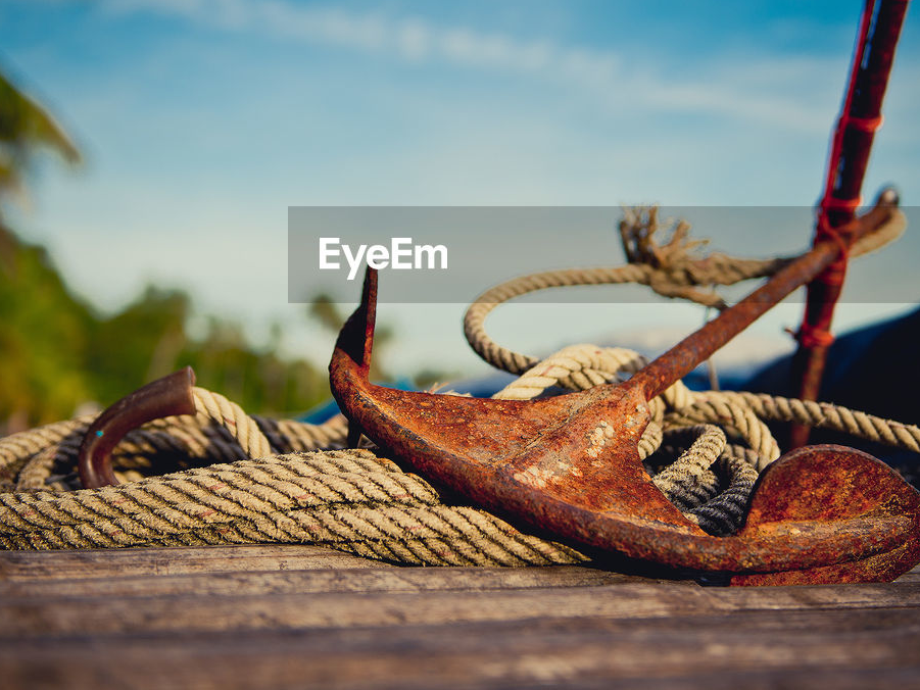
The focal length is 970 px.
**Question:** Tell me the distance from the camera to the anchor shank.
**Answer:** Around 55.3 cm.

